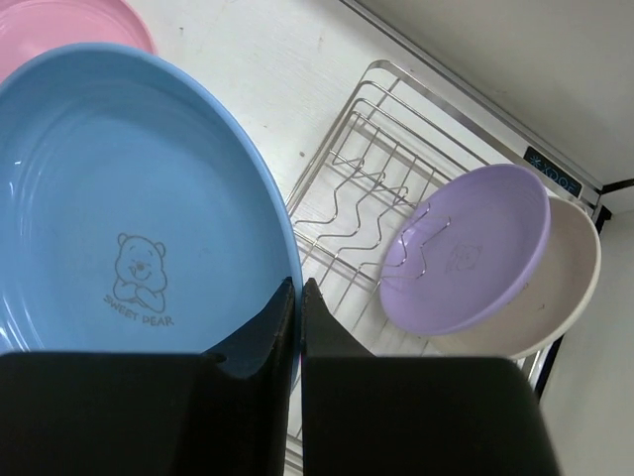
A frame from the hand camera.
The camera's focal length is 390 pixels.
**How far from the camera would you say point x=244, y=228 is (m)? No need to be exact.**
That's 0.17 m.

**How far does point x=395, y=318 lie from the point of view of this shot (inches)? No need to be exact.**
Maybe 16 in.

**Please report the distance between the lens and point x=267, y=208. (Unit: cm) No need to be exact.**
I'd say 16 cm.

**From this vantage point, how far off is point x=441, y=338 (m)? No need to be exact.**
Roughly 0.41 m.

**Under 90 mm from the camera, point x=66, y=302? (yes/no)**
no

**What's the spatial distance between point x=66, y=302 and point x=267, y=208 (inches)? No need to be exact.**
Around 5 in, point to point.

